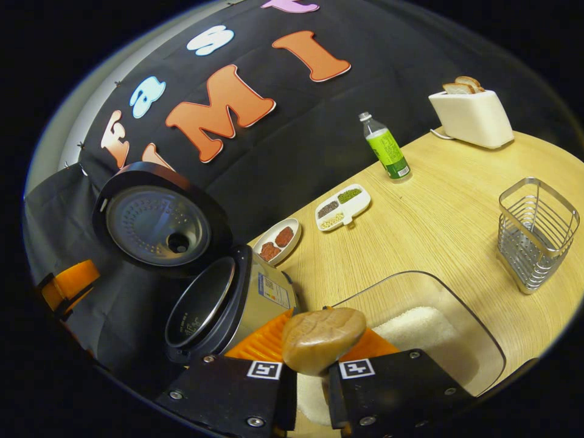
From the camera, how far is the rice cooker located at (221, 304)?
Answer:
About 7 inches.
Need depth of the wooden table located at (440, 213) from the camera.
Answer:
About 11 inches.
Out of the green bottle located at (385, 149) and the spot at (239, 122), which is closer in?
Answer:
The green bottle located at (385, 149).
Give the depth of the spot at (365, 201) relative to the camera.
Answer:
About 18 inches.
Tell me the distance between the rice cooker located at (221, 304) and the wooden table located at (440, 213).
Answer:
About 15 inches.
